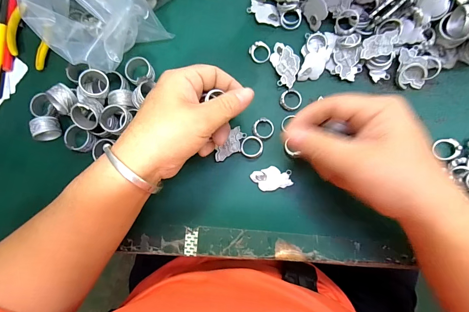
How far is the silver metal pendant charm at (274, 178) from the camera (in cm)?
27.4
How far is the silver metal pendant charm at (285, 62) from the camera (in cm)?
28.2
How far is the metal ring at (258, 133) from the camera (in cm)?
28.0
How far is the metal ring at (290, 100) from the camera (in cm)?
28.0
